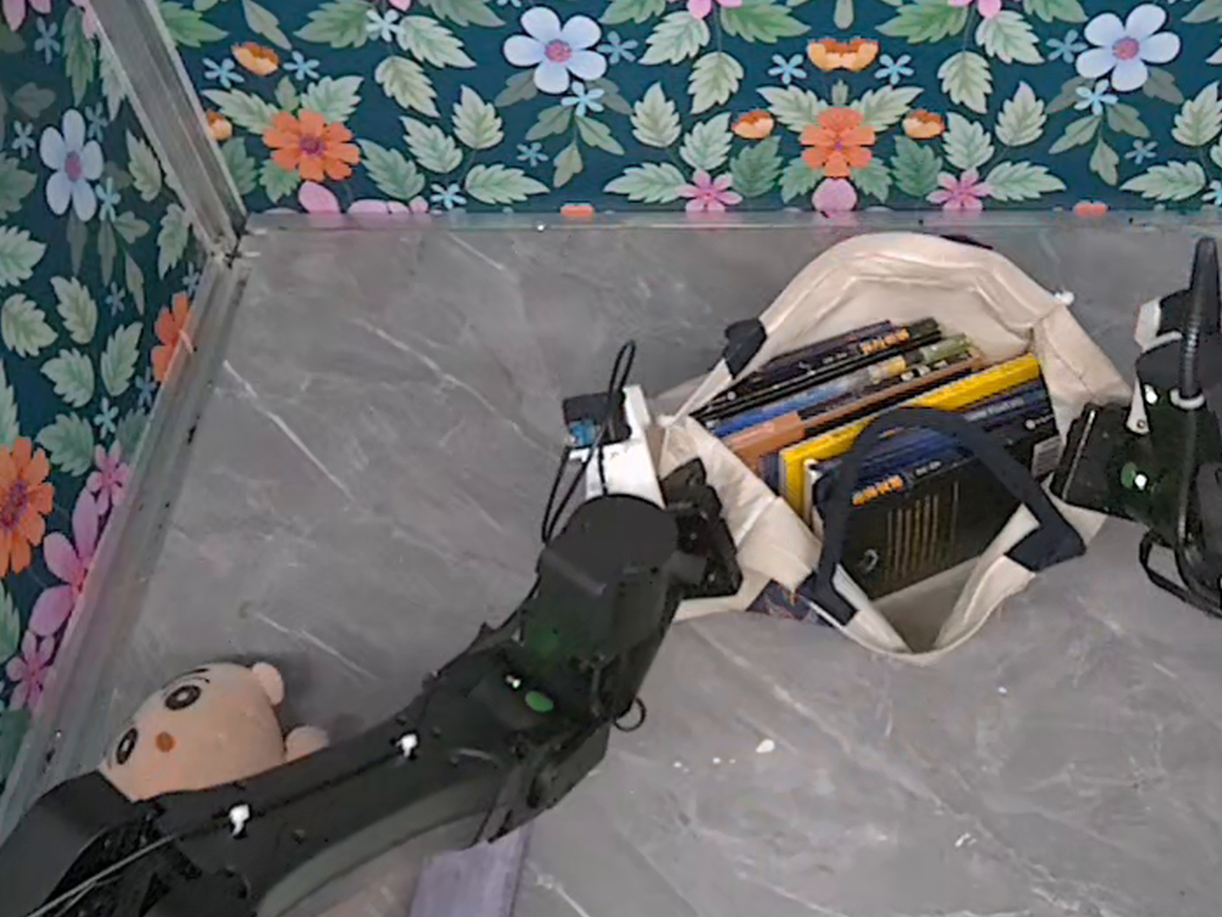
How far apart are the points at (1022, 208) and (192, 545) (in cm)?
79.8
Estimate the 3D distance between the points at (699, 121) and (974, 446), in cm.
45.4
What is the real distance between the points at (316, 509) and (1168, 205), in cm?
83.9
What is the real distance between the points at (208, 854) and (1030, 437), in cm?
59.0
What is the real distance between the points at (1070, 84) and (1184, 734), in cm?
56.5
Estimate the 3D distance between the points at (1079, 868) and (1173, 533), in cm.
30.1
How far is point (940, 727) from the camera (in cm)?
91.9
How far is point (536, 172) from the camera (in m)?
1.22
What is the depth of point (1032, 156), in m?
1.21
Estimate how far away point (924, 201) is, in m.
1.26
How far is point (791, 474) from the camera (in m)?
0.89
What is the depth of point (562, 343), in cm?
114.1
